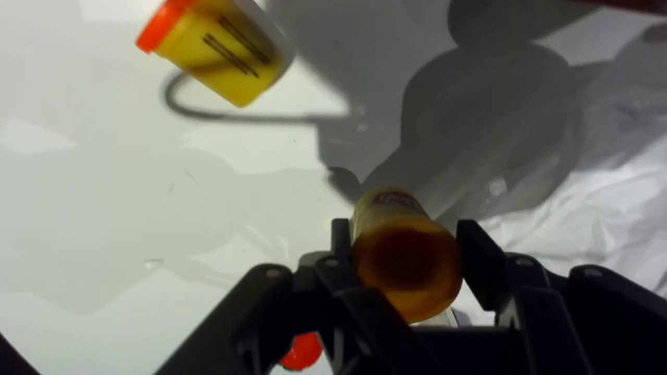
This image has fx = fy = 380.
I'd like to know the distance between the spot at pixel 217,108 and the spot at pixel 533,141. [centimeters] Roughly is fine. 20
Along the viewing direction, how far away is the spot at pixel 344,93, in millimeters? 228
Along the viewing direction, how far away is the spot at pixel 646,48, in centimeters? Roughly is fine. 22
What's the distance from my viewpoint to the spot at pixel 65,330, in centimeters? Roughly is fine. 33
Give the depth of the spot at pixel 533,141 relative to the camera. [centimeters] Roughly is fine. 25
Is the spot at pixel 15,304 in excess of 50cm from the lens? no
